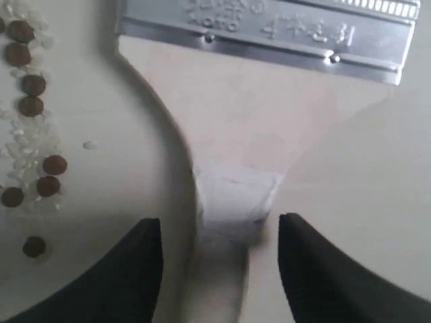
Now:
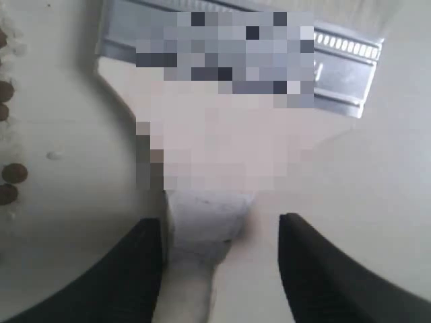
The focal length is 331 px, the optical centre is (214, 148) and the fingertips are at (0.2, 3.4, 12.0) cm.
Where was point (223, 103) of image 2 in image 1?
[248, 76]
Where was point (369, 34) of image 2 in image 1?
out of view
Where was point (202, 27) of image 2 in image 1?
out of view
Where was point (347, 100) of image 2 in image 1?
[384, 66]
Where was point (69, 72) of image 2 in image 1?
[93, 57]
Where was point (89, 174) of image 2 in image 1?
[123, 161]
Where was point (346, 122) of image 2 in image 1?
[383, 89]
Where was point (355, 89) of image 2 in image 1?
[391, 52]
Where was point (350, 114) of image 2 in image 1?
[387, 81]
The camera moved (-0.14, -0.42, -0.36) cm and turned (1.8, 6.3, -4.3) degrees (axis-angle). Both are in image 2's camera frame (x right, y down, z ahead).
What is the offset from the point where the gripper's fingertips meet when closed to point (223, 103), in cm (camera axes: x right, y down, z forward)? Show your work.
In image 1: (248, 76)
Lens distortion: small
Corrected for the turn = (248, 76) rotated by (-1.8, -6.3, 4.3) degrees = (216, 89)
Shift in y = 89 - 103 = -14 px
Pixels from centre = 89 - 148 = -59 px
Depth = (focal length * move down - pixels from centre * move ahead) / shift = (331 * (-0.42) - (-59) * (-0.36)) / (-14) = (-139.02 - 21.24) / (-14) = -160.26 / (-14) = 11.4 cm
Right of the camera = (x - centre x) * depth / focal length = (223 - 214) * 11.4 / 331 = 0.3 cm
Down from the camera = (y - centre y) * depth / focal length = (103 - 148) * 11.4 / 331 = -1.5 cm
Offset = (right, down, depth) - fingertips = (0.3, -1.5, 11.4) - (0.2, 3.4, 12.0) = (0.1, -4.9, -0.6) cm
Is that point where the fingertips would close? no
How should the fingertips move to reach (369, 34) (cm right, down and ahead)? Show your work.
In image 1: out of view, so can't triangulate
Depth by eye ≈ 11.4 cm
Right of the camera = (x - centre x) * depth / focal length = (369 - 214) * 11.4 / 331 = 5.3 cm
Down from the camera = (y - centre y) * depth / focal length = (34 - 148) * 11.4 / 331 = -3.9 cm
Offset = (right, down, depth) - fingertips = (5.3, -3.9, 11.4) - (0.2, 3.4, 12.0) = (5.1, -7.3, -0.6) cm
Is that point where the fingertips would close? no
